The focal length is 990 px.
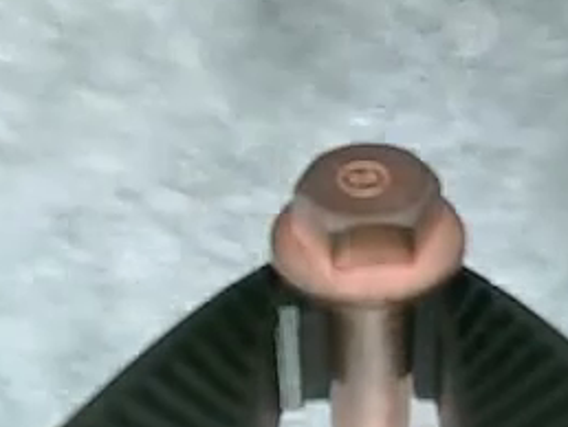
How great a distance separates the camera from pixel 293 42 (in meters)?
0.194

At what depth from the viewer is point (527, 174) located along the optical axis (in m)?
0.202

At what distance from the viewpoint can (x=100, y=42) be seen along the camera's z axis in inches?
7.80

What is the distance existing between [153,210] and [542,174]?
8.2cm

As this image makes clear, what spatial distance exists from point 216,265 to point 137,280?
0.059 feet

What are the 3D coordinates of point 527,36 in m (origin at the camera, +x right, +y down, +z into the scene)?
(0.047, -0.034, 0.188)

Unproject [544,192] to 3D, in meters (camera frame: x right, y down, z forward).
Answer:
(0.054, -0.004, 0.204)

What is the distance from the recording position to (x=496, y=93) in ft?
0.637

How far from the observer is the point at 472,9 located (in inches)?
7.34

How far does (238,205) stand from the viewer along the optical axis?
0.213 m

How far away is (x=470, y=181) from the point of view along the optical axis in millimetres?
205

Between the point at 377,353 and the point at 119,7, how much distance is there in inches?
4.02

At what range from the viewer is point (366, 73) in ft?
0.641
